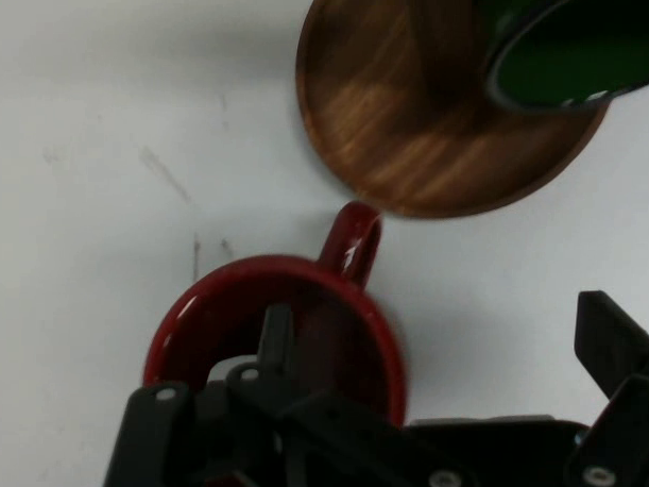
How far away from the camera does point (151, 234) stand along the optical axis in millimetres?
308

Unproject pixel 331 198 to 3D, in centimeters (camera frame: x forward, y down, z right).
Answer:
(29.3, -2.1, 0.3)

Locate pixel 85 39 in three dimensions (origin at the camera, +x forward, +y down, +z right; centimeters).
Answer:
(32.0, -10.0, -11.8)

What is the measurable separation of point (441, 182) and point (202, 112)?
0.118 metres

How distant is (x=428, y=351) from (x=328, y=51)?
0.141 m

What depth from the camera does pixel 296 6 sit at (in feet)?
0.983

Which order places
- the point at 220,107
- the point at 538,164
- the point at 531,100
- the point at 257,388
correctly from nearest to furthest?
the point at 257,388 < the point at 531,100 < the point at 538,164 < the point at 220,107

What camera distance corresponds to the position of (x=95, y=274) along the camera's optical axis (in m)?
0.312

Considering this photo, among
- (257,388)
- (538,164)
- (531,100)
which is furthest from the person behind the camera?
(538,164)

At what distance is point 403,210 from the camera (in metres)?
0.280

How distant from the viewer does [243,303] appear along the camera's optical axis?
0.252 metres

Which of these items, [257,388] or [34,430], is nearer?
[257,388]

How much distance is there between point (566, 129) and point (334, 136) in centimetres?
9.8

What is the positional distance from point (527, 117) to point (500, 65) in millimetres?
78

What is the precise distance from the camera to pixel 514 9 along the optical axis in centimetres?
18.0

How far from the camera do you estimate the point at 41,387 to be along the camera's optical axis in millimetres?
314

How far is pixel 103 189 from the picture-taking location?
314 mm

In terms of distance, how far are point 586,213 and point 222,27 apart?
0.610 feet

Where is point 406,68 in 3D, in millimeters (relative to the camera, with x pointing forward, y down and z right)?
(281, -76, 36)

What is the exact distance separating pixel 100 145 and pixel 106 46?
49 millimetres

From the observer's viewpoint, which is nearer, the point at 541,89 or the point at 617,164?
the point at 541,89

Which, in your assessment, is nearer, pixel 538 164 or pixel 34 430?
pixel 538 164

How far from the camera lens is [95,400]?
1.012 feet
